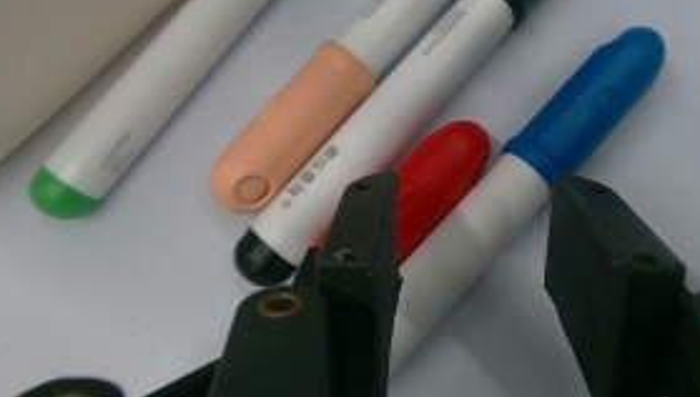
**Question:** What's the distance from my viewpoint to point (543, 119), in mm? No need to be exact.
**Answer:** 122

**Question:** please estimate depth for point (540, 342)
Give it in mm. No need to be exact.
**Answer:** 124

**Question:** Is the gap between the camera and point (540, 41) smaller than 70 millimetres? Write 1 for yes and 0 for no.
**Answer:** 0

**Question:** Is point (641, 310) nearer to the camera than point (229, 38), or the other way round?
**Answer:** point (641, 310)

